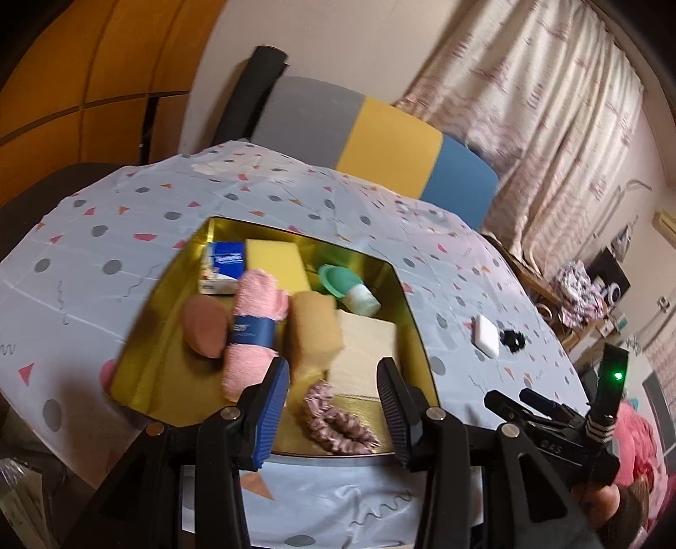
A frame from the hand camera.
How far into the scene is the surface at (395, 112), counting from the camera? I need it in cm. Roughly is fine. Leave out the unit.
88
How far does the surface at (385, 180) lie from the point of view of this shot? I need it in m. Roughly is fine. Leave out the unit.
1.00
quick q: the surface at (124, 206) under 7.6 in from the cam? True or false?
False
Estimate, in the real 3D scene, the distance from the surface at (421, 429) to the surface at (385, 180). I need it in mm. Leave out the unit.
1083
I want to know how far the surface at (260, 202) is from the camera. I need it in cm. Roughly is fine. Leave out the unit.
49
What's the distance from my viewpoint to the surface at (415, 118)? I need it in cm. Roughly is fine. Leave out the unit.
100
